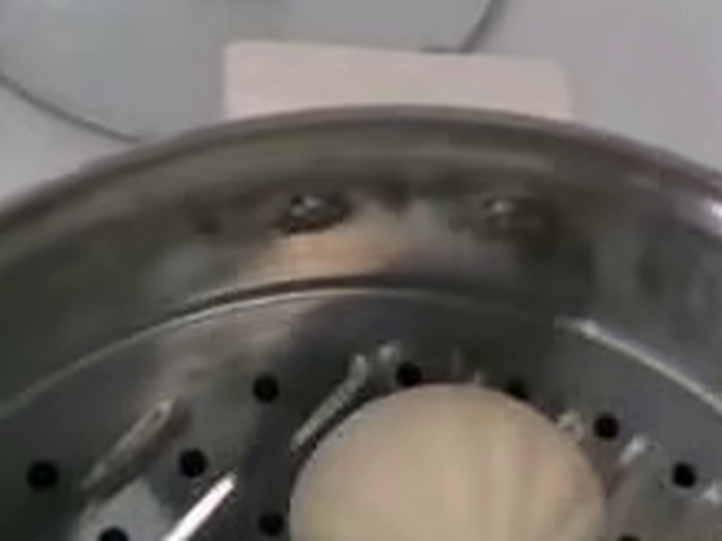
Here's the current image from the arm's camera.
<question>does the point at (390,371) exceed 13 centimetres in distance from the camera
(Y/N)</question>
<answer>Y</answer>
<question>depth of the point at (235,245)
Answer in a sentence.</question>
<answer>Measured from the camera, the point at (235,245) is 23.3 centimetres away.</answer>
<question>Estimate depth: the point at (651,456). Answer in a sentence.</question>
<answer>The camera is separated from the point at (651,456) by 26.4 centimetres.</answer>
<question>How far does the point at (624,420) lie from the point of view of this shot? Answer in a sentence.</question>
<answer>The depth of the point at (624,420) is 26.3 centimetres.</answer>
